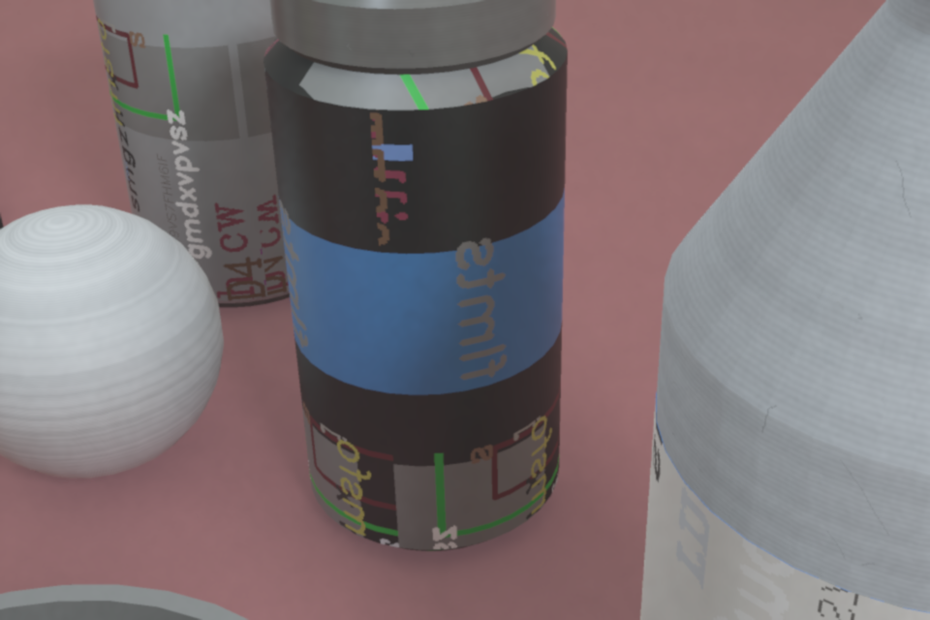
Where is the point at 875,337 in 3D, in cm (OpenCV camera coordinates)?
(4.1, 0.3, 12.6)

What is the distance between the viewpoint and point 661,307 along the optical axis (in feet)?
1.258

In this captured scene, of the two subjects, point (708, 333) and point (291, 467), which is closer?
point (708, 333)

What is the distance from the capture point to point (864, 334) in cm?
12.7

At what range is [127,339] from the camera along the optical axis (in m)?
0.285

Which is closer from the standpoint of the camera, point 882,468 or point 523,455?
point 882,468

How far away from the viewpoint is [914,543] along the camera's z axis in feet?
0.420

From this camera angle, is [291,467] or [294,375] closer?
[291,467]

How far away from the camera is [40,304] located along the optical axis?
281mm

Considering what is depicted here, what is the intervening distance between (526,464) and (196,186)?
0.138 meters

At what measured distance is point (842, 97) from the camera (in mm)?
134

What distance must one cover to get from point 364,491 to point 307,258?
0.057m

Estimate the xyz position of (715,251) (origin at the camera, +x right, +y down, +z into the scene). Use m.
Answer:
(0.029, -0.007, 0.145)

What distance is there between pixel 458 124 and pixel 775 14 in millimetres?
415

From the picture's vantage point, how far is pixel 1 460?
0.327 m

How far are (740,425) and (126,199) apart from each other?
0.355 meters

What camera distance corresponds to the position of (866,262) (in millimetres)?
127
